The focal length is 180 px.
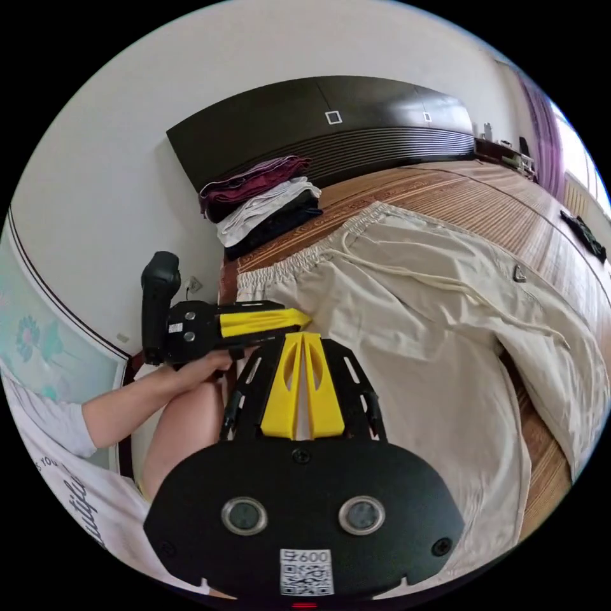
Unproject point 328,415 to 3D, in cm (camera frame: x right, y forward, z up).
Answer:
(0.9, 6.3, -4.0)

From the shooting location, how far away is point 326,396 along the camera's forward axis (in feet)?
0.234

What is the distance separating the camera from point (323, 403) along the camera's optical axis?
68mm

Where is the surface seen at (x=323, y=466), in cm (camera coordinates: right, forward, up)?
(0.6, 4.1, -4.5)

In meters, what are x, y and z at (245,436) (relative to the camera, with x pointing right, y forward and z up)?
(-0.021, 0.054, -0.045)

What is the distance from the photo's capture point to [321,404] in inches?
2.66

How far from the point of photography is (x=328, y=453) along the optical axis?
0.147 feet

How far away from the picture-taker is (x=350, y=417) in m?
0.062

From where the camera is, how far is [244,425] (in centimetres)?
5.8

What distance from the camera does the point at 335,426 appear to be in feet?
0.192

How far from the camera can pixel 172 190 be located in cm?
65.4

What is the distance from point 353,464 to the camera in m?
0.041
